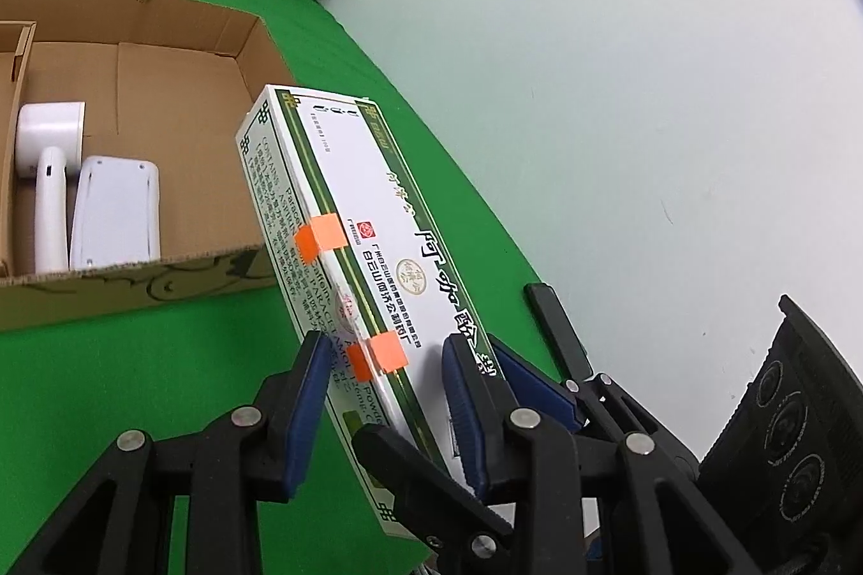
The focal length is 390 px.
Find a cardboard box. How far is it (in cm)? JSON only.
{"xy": [335, 192], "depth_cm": 13.5}
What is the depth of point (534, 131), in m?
0.635
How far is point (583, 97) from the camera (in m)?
0.567
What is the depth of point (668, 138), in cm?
48.2
